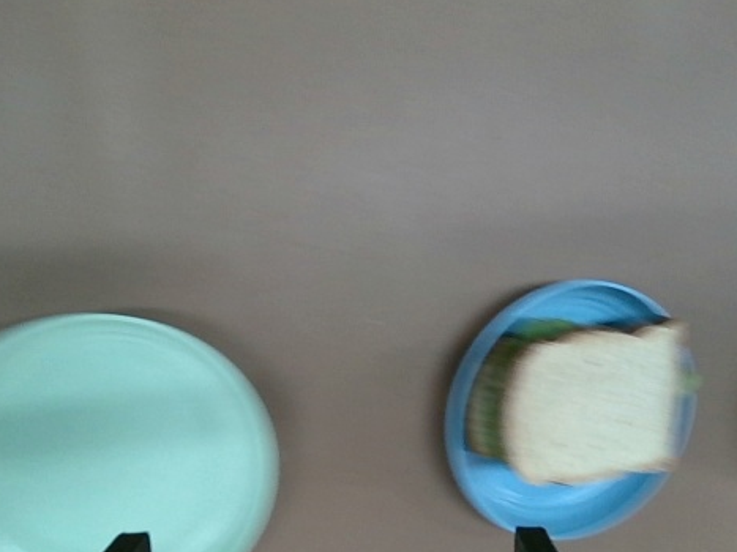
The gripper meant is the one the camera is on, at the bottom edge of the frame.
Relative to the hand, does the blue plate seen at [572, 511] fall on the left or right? right
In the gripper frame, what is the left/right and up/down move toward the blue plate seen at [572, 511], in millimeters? 162 mm right, 119 mm down
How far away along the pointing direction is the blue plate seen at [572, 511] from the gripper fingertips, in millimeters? 300 mm
